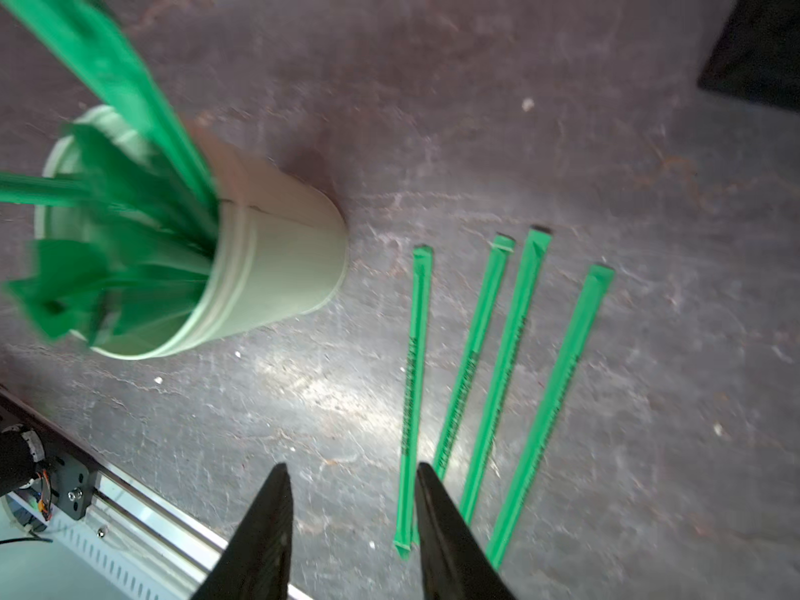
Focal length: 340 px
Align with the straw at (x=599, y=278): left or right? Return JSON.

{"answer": "right"}

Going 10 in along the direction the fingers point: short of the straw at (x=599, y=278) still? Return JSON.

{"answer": false}

